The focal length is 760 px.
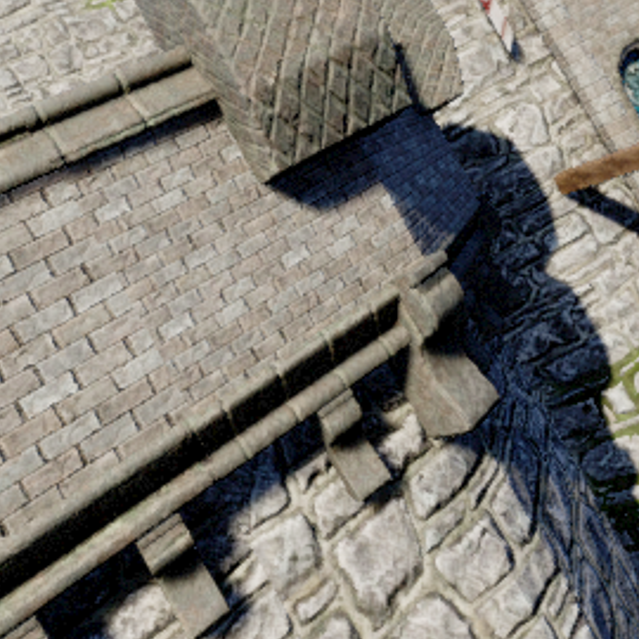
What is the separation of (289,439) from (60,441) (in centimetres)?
179

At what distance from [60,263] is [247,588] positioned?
2801mm

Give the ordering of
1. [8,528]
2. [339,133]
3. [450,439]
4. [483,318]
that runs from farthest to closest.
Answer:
[483,318], [450,439], [339,133], [8,528]

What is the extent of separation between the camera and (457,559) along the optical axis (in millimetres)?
6918

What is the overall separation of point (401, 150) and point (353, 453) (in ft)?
9.40

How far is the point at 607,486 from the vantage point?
13.5 m

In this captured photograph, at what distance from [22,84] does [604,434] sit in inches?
457

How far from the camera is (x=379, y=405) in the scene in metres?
6.76

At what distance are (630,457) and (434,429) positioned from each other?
781 centimetres

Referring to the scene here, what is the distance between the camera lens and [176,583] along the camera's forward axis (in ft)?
19.9

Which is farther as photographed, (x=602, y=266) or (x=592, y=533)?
(x=602, y=266)

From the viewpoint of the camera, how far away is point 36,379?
546cm

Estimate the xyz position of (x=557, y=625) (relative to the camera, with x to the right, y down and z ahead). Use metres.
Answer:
(2.13, 2.60, 7.26)

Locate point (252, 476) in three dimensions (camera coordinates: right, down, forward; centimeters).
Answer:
(-49, 114, 640)

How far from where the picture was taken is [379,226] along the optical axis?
252 inches

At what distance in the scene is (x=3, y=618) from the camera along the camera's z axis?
544 centimetres

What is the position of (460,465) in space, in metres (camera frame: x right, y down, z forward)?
(1.27, 1.21, 7.02)

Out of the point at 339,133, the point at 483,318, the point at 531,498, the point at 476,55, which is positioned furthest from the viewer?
the point at 476,55

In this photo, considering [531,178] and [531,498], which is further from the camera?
[531,178]

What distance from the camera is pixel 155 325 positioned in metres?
5.71

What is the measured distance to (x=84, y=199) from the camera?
559 centimetres

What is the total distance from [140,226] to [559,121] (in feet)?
29.9

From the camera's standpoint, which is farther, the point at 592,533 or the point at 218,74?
the point at 592,533
